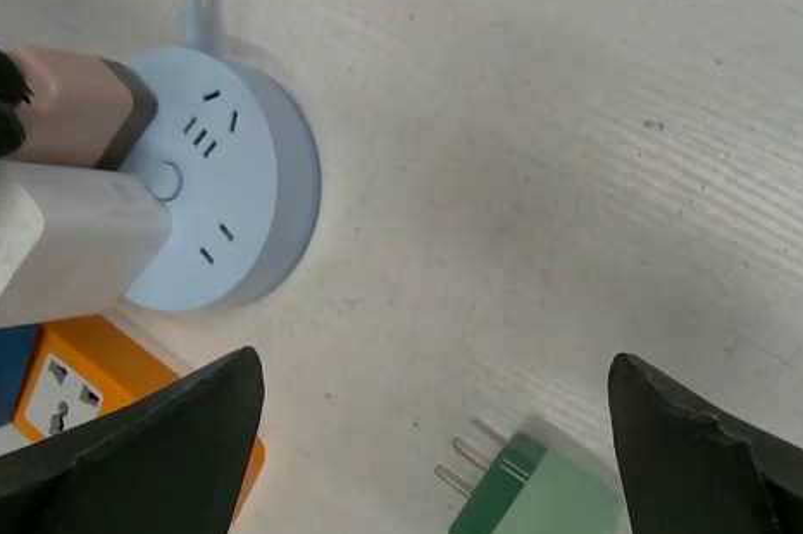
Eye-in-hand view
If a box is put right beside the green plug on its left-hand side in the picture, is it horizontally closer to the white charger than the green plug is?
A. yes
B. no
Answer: A.
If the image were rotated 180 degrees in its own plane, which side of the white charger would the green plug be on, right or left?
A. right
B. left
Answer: B.
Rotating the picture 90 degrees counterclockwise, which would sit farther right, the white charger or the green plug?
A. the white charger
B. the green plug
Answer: B.
